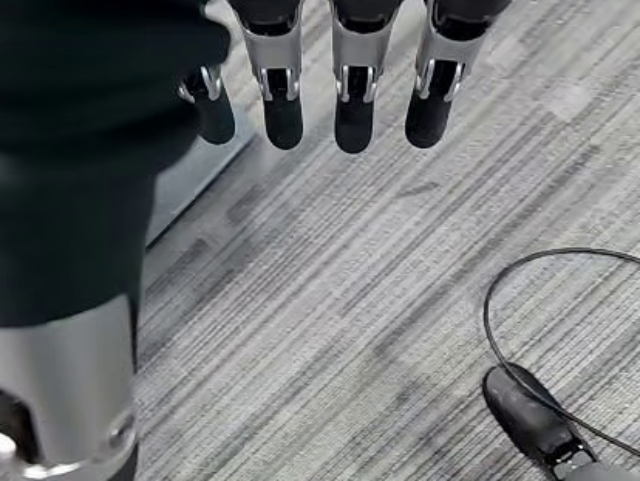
Prompt: depth check: point (98, 409) beyond point (563, 289)?
Response: no

Prompt: Where along the depth axis is point (362, 102), counting from the camera, in inches?
Response: 7.3 in

Prompt: i need the depth for point (223, 27)
(in inches)
Response: 2.9 in

Prompt: In this image, which is closer: point (620, 416) or point (2, 376)?
Response: point (2, 376)

Prompt: Point (546, 288) — depth, in inches?
Response: 22.8 in

